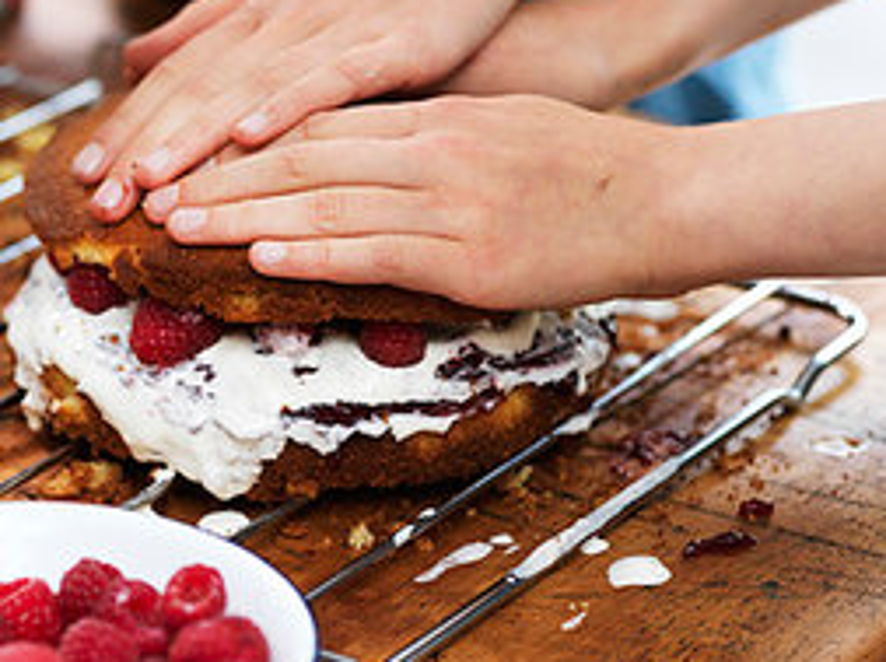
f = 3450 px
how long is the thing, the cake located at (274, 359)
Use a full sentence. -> Based on the photo, the length of the cake located at (274, 359) is estimated at 182 mm.
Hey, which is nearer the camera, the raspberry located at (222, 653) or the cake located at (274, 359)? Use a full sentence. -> Between the raspberry located at (222, 653) and the cake located at (274, 359), the one closer to the camera is the raspberry.
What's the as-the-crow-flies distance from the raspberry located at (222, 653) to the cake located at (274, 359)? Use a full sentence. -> In the real scene, the raspberry located at (222, 653) and the cake located at (274, 359) are separated by 188 mm, point to point.
